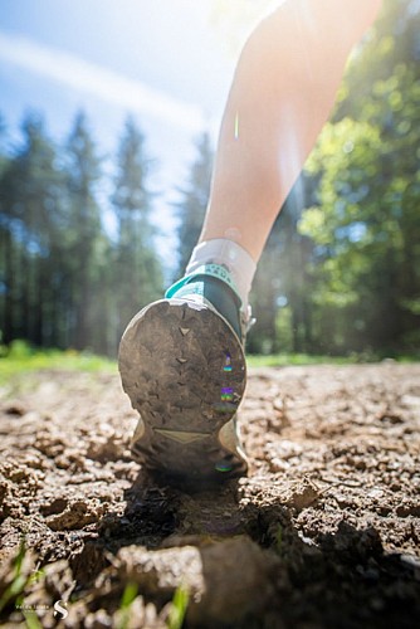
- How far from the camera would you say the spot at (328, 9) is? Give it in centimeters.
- 51.0 centimeters
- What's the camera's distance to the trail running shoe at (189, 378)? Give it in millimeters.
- 468 millimeters
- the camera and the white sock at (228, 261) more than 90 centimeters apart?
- No
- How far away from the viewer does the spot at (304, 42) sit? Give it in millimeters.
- 508 millimeters
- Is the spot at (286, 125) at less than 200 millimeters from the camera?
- No
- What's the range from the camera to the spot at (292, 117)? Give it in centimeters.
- 50.8 centimeters
